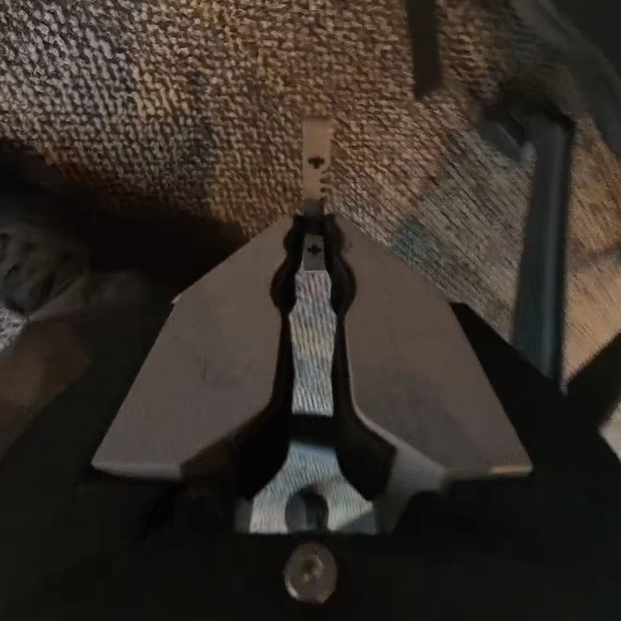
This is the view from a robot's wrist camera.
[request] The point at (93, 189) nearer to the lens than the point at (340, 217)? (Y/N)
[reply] N
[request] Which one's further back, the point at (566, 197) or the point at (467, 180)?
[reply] the point at (467, 180)
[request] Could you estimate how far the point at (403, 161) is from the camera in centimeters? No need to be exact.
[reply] 41 cm
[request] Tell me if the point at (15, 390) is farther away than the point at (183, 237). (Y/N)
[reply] N
